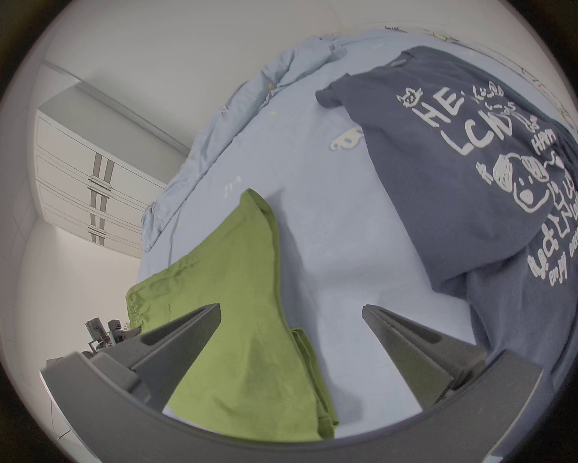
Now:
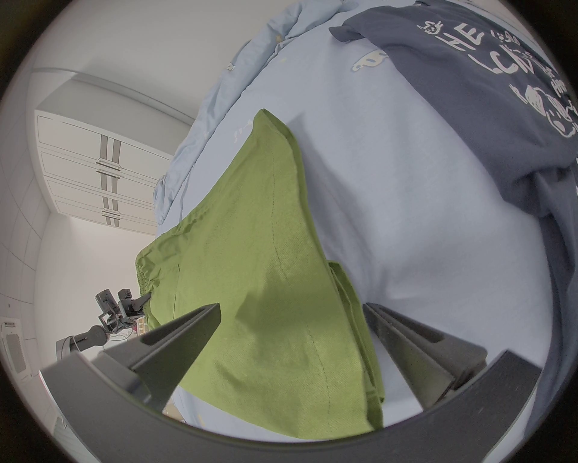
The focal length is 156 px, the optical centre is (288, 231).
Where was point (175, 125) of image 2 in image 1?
[169, 153]
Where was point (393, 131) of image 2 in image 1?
[351, 226]
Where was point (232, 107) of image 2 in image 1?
[224, 153]
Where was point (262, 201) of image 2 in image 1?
[246, 275]
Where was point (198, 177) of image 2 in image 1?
[188, 218]
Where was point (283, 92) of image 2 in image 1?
[269, 157]
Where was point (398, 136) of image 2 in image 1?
[354, 231]
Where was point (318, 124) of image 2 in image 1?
[295, 205]
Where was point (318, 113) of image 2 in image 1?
[295, 193]
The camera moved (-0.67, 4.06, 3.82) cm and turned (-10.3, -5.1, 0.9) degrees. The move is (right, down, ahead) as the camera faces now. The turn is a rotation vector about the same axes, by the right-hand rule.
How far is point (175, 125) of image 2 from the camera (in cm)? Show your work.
Same point in image 1: (169, 153)
Lens distortion: too large to triangulate
Depth by eye ≈ 102.4 cm
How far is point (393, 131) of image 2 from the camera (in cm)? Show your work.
Same point in image 1: (351, 226)
Lens distortion: too large to triangulate
Depth by eye ≈ 8.4 cm
